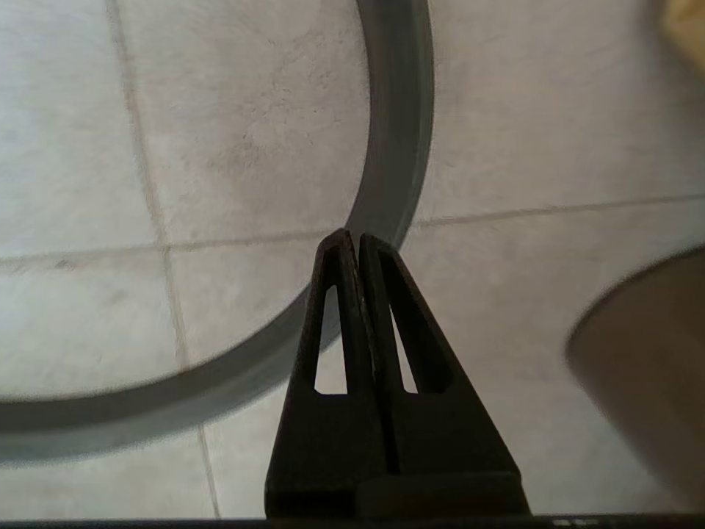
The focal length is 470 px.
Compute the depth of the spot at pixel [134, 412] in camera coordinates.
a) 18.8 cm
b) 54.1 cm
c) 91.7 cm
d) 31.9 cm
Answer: a) 18.8 cm
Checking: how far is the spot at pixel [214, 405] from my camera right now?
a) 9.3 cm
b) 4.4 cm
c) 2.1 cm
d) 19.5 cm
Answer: d) 19.5 cm
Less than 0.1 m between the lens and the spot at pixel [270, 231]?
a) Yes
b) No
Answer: b) No
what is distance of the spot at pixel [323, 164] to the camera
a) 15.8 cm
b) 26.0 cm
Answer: a) 15.8 cm
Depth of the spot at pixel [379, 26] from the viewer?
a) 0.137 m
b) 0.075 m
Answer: a) 0.137 m
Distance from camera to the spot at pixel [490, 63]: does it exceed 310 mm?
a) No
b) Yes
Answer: a) No
